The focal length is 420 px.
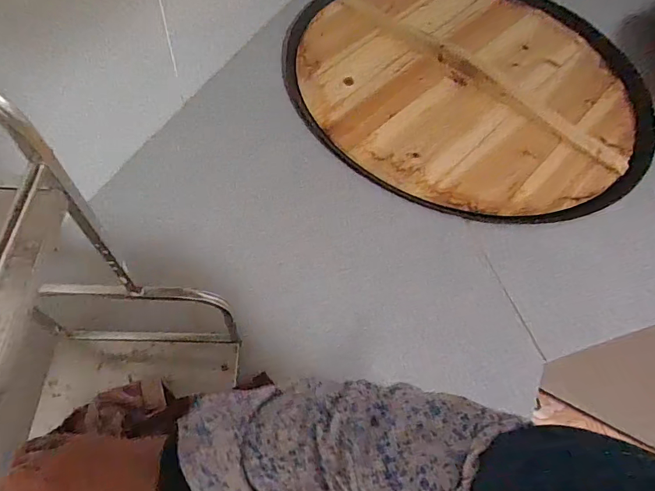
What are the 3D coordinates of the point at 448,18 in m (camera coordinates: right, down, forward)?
(0.273, -0.519, 0.950)

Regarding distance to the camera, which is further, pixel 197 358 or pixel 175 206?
pixel 175 206

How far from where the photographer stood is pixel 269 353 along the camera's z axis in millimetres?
542

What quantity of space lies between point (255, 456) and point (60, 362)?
0.954 feet

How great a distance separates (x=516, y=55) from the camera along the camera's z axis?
88.8cm

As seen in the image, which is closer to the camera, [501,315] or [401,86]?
[501,315]

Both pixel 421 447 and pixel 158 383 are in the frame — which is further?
pixel 158 383

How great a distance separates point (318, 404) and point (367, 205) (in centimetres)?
36.1

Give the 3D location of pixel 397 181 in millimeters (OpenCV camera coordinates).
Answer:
(116, -108, 706)

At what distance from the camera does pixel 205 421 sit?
1.120ft

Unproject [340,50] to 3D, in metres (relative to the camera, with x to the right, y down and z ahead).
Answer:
(0.025, -0.406, 0.855)

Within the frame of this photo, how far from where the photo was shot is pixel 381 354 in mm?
549

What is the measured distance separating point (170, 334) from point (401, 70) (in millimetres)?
659

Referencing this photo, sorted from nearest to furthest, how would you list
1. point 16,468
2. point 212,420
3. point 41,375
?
point 212,420, point 16,468, point 41,375

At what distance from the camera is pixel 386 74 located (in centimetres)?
82.5

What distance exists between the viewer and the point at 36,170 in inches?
8.43

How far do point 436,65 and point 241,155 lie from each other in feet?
1.464

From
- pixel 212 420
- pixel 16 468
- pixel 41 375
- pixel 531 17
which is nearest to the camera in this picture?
pixel 212 420

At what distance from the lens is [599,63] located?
87.1 centimetres

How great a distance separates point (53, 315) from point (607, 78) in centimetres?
105.5

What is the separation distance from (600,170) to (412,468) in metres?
0.723

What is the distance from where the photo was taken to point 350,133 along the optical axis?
753 millimetres

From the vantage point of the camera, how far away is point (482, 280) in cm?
59.3
